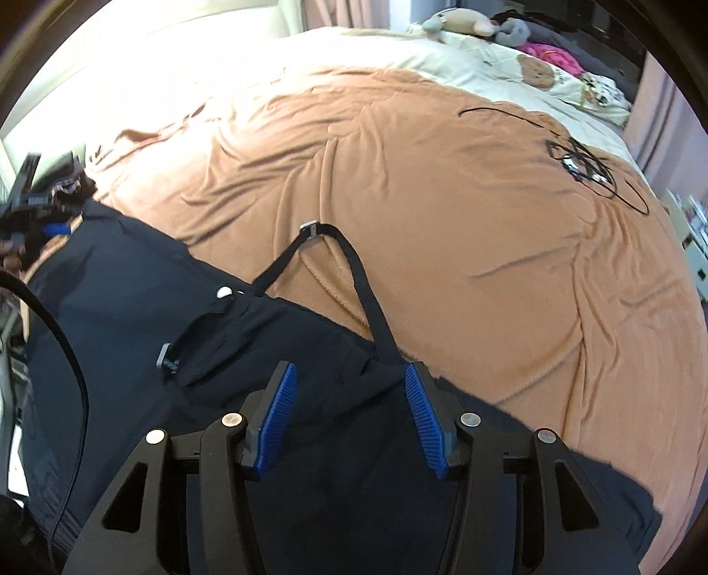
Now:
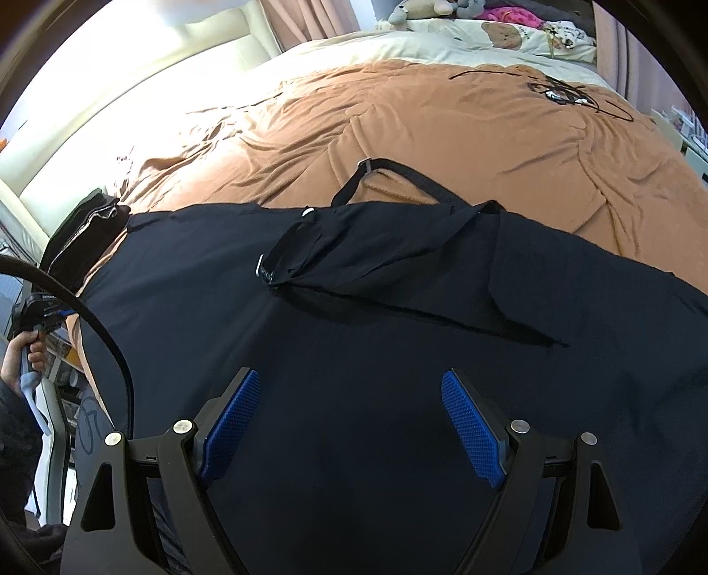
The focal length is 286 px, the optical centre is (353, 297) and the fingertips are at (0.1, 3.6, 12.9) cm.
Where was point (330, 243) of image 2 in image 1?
[229, 358]
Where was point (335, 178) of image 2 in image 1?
[273, 237]
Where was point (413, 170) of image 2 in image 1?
[357, 259]
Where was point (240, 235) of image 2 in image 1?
[162, 287]
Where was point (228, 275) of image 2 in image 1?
[139, 341]
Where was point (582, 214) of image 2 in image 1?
[546, 360]
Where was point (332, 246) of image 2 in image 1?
[231, 361]
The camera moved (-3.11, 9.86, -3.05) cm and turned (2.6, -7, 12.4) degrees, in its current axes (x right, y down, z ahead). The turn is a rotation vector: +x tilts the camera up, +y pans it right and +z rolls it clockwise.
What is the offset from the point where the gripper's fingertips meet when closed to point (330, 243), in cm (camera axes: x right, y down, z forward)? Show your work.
Match in image 1: (229, 358)
Lens distortion: small
Corrected for the turn = (229, 358) rotated by (-2.6, 7, -12.4) degrees = (284, 390)
Disparity in y = 390 - 243 = 147 px
Pixels from centre = 390 - 297 = 93 px
Depth = (focal length × move down - pixels from centre × move ahead) / disparity = (286 × 9.86 - 93 × (-3.05)) / 147 = (2819.96 - (-283.65)) / 147 = 3103.61 / 147 = 21.1 cm
Right of the camera = (x - centre x) × depth / focal length = (330 - 353) × 21.1 / 286 = -1.7 cm
Down from the camera = (y - centre y) × depth / focal length = (243 - 297) × 21.1 / 286 = -4.0 cm
Offset = (right, down, depth) - fingertips = (-1.7, -4.0, 21.1) - (0.1, 3.6, 12.9) = (-1.8, -7.6, 8.2) cm
Would closing now pinch that exact spot? no
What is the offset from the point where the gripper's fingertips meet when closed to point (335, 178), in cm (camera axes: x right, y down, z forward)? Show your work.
Match in image 1: (273, 237)
Lens distortion: small
Corrected for the turn = (273, 237) rotated by (-2.6, 7, -12.4) degrees = (301, 266)
Disparity in y = 266 - 178 = 88 px
Pixels from centre = 266 - 297 = -31 px
Depth = (focal length × move down - pixels from centre × move ahead) / disparity = (286 × 9.86 - (-31) × (-3.05)) / 88 = (2819.96 - 94.55) / 88 = 2725.41 / 88 = 31.0 cm
Right of the camera ≈ -2.1 cm
Down from the camera ≈ -13.7 cm
Offset = (right, down, depth) - fingertips = (-2.1, -13.7, 31.0) - (0.1, 3.6, 12.9) = (-2.2, -17.3, 18.1) cm
Would closing now pinch that exact spot? no
